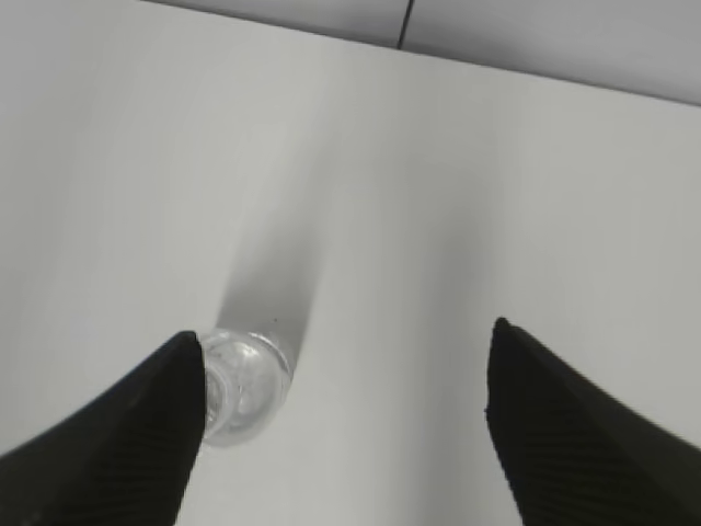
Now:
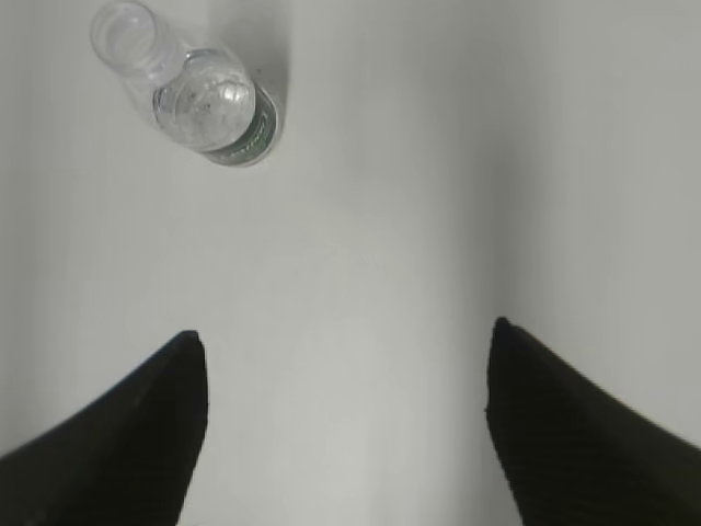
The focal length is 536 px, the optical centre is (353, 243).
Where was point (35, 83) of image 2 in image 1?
[5, 302]
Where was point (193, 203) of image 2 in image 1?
hidden
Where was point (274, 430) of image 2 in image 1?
out of view
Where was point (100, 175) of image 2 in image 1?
[53, 418]
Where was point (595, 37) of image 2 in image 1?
[590, 353]
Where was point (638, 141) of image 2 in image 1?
hidden
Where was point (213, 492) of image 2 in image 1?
out of view
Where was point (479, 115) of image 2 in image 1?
[474, 413]
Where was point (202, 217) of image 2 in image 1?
hidden
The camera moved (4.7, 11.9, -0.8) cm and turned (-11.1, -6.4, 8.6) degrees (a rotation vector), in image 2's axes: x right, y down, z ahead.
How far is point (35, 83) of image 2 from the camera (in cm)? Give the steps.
In image 1: (5, 302)
Lens distortion: small
Corrected for the turn = (5, 302) rotated by (11.1, 6.4, -8.6) degrees = (92, 241)
Shift in y = 241 - 83 = 158 px
Pixels from centre = 241 - 243 = -2 px
Depth = (focal length * move down - pixels from centre * move ahead) / shift = (536 * 11.9 - (-2) * (-0.8)) / 158 = (6378.4 - 1.6) / 158 = 6376.8 / 158 = 40.4 cm
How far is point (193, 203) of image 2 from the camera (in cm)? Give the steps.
In image 1: hidden, so can't triangulate
Depth ~ 39.8 cm
